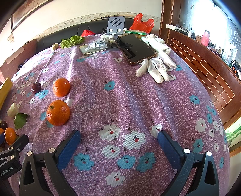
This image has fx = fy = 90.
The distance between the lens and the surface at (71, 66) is 18.8 cm.
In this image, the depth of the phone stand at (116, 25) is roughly 22.5 cm.
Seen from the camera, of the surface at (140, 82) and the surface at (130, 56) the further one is the surface at (130, 56).
